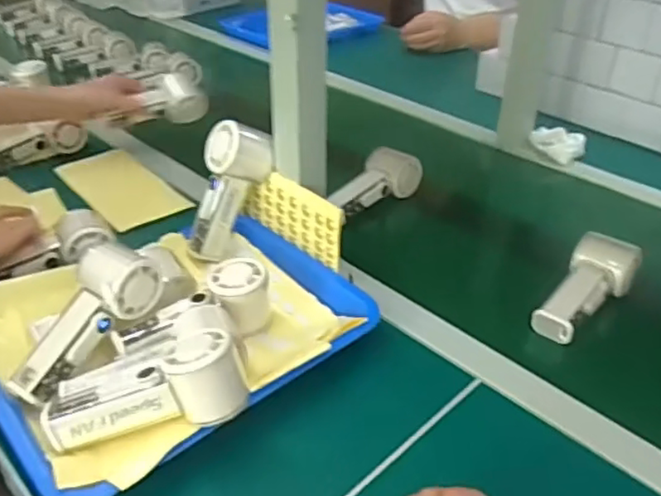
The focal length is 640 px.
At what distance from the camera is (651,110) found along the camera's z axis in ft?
3.22

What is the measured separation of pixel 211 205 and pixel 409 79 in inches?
34.57

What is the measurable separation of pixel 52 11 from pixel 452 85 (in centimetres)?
94.7

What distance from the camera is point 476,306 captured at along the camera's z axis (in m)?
1.09

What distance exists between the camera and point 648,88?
0.97m

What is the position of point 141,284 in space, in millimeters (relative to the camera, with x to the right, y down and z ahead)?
(-171, 32, 573)

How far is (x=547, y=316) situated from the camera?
637 mm

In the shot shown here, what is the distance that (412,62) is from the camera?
1435mm

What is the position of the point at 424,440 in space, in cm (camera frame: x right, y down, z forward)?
(8.1, 16.5, 54.5)

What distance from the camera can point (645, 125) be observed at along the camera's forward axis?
994 millimetres

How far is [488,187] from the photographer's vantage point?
120.0 centimetres

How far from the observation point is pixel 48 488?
46.1cm

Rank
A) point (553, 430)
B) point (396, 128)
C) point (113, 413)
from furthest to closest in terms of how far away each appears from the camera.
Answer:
1. point (396, 128)
2. point (553, 430)
3. point (113, 413)

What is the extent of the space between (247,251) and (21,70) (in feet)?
2.08

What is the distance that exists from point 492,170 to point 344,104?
0.31 m

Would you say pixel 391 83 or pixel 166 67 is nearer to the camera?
pixel 166 67

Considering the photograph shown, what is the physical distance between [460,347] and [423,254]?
0.46 metres

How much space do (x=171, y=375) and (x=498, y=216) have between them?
85.3 cm

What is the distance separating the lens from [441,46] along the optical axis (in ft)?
4.54

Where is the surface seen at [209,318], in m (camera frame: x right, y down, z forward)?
(-0.109, 0.063, 0.568)

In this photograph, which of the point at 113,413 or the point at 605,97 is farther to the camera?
the point at 605,97

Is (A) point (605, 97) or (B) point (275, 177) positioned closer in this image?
(B) point (275, 177)

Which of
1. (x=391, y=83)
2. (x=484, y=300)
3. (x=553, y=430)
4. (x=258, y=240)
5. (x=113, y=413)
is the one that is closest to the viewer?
(x=113, y=413)
